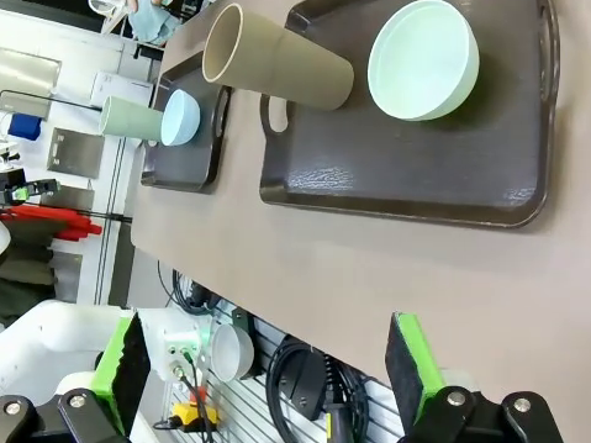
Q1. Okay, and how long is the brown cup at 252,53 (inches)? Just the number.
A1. 6.8

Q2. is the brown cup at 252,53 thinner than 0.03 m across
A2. No

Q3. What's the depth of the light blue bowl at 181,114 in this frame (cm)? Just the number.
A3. 82.3

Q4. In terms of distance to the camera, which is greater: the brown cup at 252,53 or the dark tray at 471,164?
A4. brown cup

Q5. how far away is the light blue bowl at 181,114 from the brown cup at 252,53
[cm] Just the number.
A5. 42.1

